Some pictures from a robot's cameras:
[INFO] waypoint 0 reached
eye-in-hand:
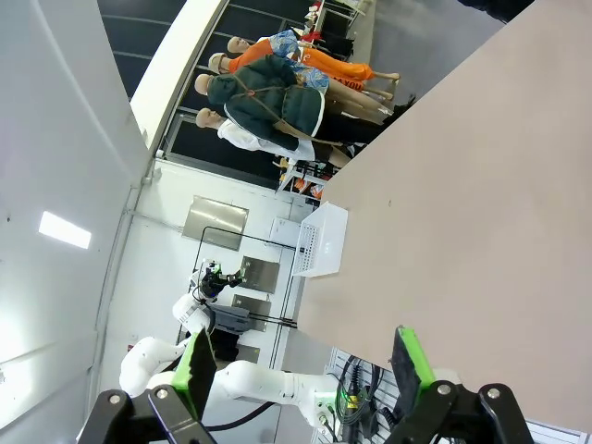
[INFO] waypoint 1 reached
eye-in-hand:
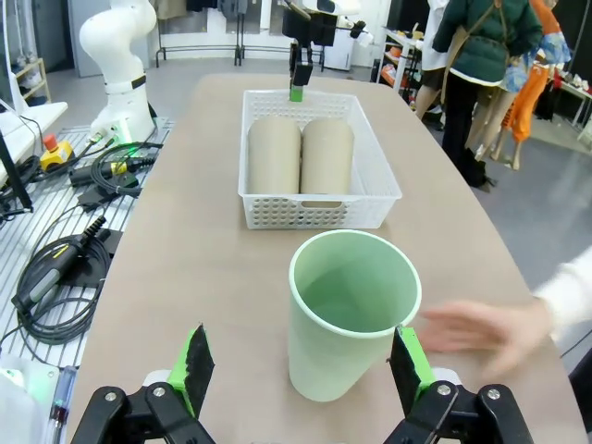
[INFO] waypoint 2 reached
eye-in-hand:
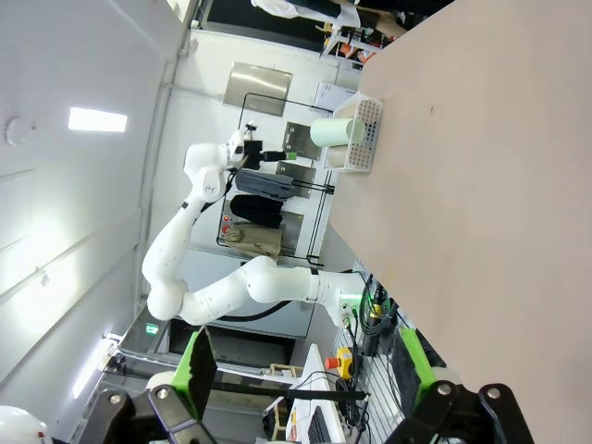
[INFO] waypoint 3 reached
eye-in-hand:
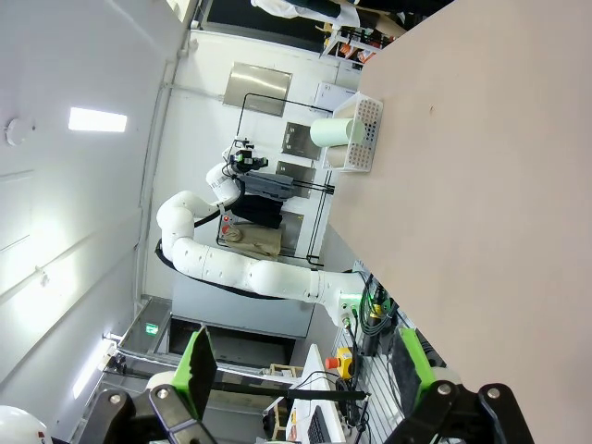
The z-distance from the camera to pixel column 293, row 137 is three hundred ninety-four centimetres.
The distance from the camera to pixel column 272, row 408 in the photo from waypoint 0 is three hundred sixty-four centimetres.
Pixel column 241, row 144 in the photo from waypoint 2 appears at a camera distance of ninety-four centimetres.
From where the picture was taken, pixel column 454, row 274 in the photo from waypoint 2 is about forty-three centimetres away.
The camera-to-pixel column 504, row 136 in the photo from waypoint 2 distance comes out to thirty-six centimetres.
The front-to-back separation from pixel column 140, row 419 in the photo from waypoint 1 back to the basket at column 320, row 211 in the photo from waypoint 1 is thirty-six centimetres.
